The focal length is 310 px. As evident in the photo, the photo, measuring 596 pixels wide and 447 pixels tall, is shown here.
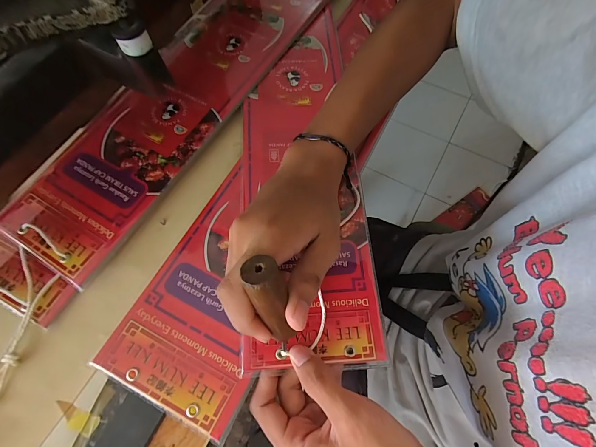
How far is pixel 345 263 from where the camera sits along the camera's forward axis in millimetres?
253

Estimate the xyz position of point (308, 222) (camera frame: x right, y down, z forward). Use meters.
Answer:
(0.007, -0.001, 0.193)

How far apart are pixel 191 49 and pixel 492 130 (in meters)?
1.465

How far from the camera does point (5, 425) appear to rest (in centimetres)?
21.2

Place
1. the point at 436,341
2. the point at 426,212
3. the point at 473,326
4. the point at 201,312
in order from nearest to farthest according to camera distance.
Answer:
the point at 201,312 < the point at 473,326 < the point at 436,341 < the point at 426,212

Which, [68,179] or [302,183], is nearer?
[302,183]

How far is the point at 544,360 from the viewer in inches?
7.64

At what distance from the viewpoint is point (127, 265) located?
25.1cm

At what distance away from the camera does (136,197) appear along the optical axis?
0.267 meters

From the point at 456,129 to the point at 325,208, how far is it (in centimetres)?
141.2

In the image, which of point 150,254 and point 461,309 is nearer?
point 150,254

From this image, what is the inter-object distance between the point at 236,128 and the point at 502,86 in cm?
25.8

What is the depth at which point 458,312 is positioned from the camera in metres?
0.347

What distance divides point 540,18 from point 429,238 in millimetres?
307

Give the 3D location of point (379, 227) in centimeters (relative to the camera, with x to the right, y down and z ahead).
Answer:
(14.5, 0.7, 54.4)

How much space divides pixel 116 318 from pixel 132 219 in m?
0.080

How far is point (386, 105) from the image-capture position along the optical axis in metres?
0.289

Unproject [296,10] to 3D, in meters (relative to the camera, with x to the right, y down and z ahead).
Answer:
(-0.001, -0.253, 0.363)

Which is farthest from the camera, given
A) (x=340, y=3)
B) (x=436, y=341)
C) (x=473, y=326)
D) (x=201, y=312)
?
(x=340, y=3)

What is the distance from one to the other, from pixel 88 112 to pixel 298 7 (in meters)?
0.262

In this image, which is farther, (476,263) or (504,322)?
(476,263)

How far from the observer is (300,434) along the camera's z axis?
20.3 cm

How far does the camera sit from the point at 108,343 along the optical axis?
22.5cm
